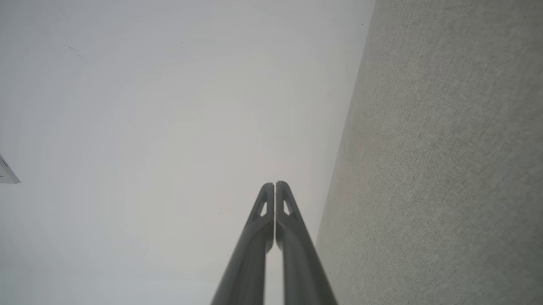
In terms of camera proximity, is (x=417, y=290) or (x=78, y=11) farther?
(x=78, y=11)

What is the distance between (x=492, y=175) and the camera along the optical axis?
123 millimetres

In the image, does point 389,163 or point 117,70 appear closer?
point 389,163

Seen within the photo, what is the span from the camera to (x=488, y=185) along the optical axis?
125 mm

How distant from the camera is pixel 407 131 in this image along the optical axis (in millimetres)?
203

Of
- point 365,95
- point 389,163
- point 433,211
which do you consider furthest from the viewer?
point 365,95

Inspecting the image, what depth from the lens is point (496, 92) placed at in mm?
121

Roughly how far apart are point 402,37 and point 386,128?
98mm

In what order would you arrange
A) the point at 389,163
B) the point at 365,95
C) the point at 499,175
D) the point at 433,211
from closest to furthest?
the point at 499,175 < the point at 433,211 < the point at 389,163 < the point at 365,95

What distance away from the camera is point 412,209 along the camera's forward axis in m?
0.192

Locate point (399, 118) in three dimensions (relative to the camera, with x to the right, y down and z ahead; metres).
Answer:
(0.134, -0.034, 0.217)

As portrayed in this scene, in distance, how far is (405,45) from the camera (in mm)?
215

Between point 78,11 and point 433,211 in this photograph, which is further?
point 78,11

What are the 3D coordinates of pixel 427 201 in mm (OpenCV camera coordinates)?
(132, 43, 174)

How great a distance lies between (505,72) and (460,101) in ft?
0.105

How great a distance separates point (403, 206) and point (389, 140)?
7.2 centimetres

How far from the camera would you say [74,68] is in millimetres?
435

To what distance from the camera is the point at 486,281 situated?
12.4cm

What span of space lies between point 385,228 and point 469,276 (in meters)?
0.096

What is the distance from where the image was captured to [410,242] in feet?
0.635

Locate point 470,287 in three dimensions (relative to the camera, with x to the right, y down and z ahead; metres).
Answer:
(0.135, 0.092, 0.134)

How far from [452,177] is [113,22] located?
1.934 ft

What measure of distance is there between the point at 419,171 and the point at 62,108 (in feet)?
2.264
